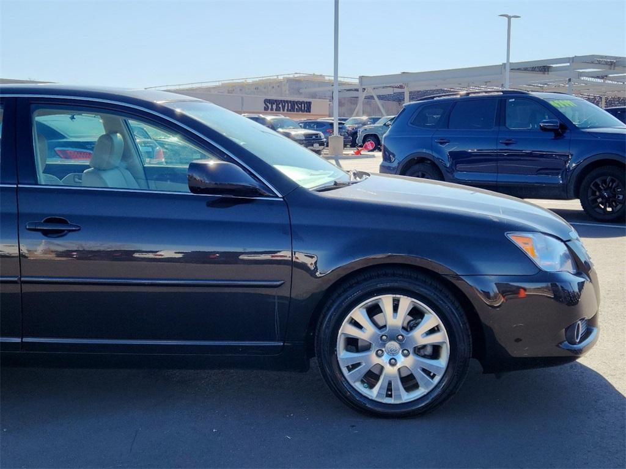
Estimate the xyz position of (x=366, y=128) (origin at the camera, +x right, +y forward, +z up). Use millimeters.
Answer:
(2473, 30016, 4904)

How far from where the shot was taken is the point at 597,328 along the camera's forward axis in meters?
3.52

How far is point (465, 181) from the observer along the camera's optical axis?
382 inches

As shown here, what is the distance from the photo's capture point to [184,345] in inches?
133

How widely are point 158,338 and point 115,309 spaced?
263 mm

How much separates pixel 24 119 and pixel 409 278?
222 centimetres

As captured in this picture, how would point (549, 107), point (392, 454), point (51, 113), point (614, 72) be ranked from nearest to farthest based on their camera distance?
point (392, 454), point (51, 113), point (549, 107), point (614, 72)

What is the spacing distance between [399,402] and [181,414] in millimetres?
1149

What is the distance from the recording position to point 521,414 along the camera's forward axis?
11.1 ft

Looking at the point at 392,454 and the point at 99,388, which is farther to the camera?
the point at 99,388

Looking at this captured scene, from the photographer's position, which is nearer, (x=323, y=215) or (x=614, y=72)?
(x=323, y=215)

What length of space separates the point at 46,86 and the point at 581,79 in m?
42.6

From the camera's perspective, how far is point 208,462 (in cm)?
297

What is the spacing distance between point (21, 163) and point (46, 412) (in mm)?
1348

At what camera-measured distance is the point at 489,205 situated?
144 inches

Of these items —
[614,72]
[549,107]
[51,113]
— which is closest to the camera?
[51,113]

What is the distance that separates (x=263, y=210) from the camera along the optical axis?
130 inches

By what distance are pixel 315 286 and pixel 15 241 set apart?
1526 millimetres

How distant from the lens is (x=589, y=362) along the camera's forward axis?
4.04 m

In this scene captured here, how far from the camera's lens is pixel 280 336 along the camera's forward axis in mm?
3346

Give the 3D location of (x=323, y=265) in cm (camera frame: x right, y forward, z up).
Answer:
(5, 323, -15)

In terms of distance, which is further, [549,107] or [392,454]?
[549,107]

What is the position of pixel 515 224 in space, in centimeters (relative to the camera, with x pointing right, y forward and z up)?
(105, 336, 5)
